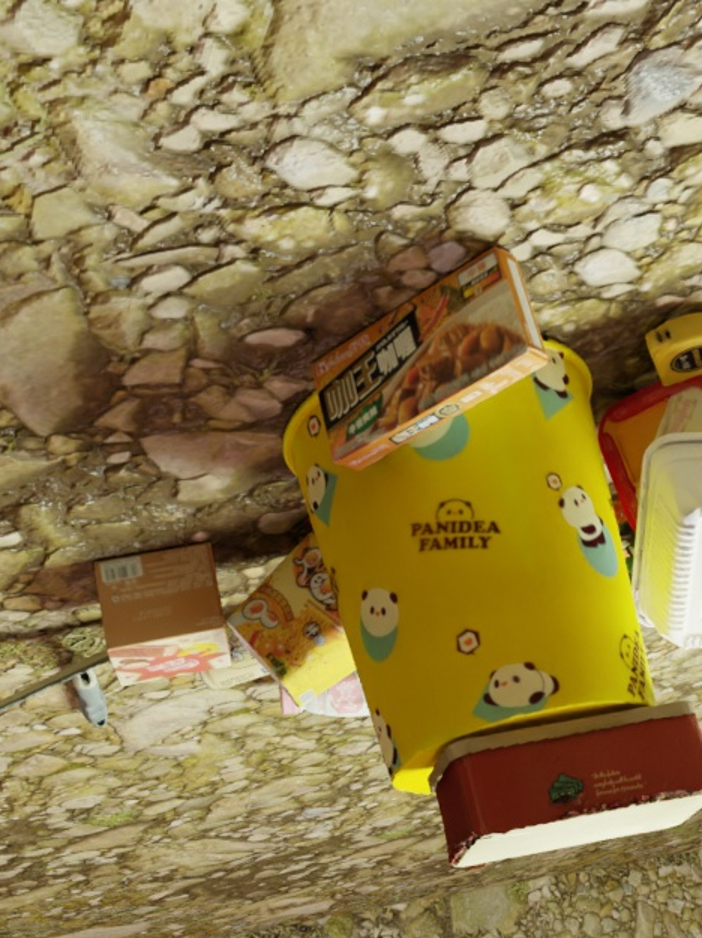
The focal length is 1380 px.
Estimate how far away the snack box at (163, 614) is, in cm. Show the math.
Edge pixels: (151, 551), (174, 676)
Real size ≈ 10.3 cm
Size in pixels = √((174 − 151)² + (676 − 551)²) = 127 px
Depth = focal length × real size ÷ size in pixels = 1380 × 10.3 ÷ 127 = 111.9 cm
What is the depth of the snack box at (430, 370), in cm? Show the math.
Edge pixels: (320, 418), (529, 301)
Real size ≈ 14.7 cm
Size in pixels = √((529 − 320)² + (418 − 301)²) = 240 px
Depth = focal length × real size ÷ size in pixels = 1380 × 14.7 ÷ 240 = 84.5 cm
